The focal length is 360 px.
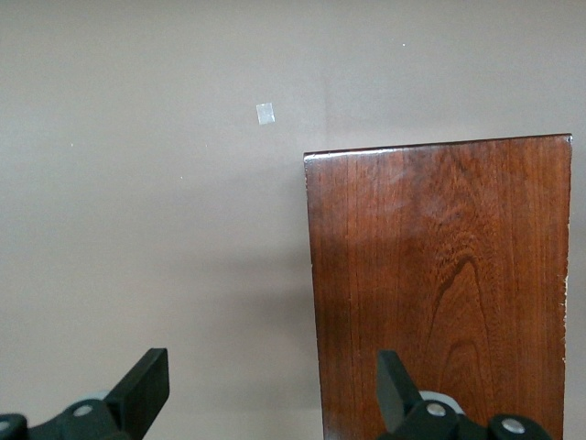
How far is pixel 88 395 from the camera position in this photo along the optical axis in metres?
0.625

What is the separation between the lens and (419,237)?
35.4 centimetres

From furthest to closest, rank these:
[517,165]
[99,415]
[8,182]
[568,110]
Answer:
[8,182] → [568,110] → [517,165] → [99,415]

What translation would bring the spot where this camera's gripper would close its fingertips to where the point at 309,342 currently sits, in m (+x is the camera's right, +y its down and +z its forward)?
(0.034, 0.136, 0.430)

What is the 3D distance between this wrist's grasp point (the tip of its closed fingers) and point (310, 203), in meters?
0.207

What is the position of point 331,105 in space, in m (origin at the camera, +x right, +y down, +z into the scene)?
(0.055, -0.179, 0.537)

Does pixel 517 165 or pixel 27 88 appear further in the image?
pixel 27 88

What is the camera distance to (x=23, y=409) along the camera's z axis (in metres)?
0.633

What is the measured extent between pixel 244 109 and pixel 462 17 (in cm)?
34.6

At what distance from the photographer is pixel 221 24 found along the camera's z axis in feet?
1.723

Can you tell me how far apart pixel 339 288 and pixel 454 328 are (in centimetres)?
12.8

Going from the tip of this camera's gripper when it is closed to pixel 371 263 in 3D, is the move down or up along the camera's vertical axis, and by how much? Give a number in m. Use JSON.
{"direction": "up", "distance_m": 0.022}

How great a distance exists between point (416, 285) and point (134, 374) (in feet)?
0.970

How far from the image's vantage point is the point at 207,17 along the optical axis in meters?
0.524

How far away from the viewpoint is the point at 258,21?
523mm

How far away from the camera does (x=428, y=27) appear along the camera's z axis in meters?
0.515

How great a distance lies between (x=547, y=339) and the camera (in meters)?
0.363

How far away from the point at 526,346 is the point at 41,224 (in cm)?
70.8

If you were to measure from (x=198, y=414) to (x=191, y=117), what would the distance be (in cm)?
50.7

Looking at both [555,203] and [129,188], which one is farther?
[129,188]

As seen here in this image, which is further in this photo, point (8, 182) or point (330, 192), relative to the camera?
point (8, 182)

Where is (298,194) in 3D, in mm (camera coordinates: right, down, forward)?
(5, -46, 559)

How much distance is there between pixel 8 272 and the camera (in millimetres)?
598

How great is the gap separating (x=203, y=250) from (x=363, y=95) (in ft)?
1.142

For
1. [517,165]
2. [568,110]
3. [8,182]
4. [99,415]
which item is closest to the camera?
[99,415]

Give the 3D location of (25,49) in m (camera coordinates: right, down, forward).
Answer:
(-0.415, -0.268, 0.541)

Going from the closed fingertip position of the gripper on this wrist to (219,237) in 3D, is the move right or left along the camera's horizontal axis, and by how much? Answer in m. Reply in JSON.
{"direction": "left", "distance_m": 0.113}
